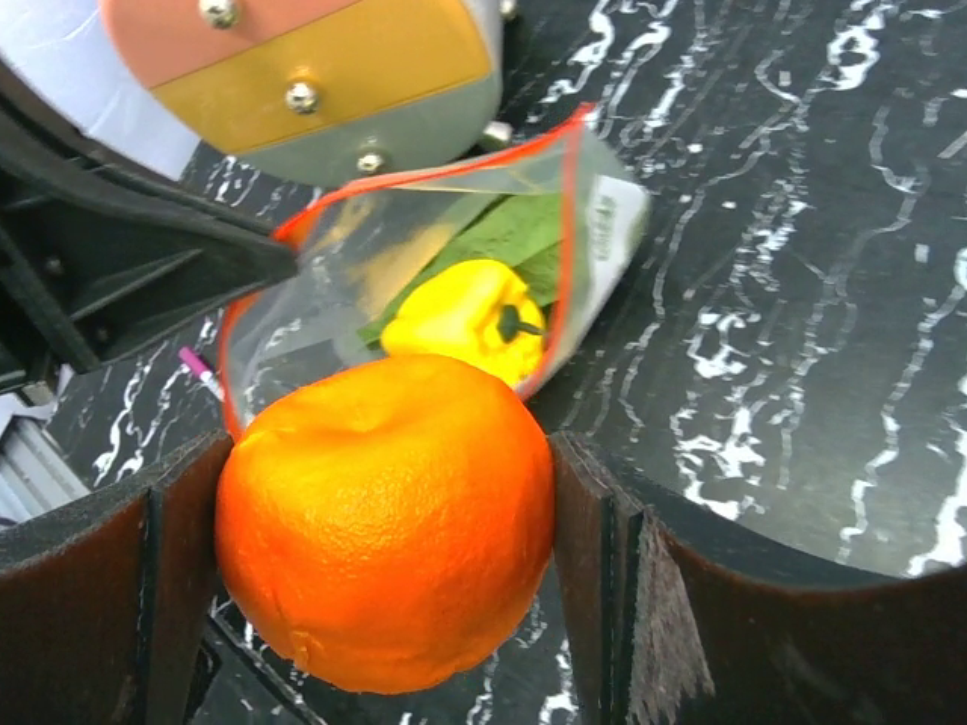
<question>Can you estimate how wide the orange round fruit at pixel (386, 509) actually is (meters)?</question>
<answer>0.065</answer>
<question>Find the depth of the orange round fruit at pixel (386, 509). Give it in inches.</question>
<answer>4.3</answer>
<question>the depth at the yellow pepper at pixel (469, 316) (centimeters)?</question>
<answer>33.8</answer>
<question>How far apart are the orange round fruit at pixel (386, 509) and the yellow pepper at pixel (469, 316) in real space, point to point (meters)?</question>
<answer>0.236</answer>
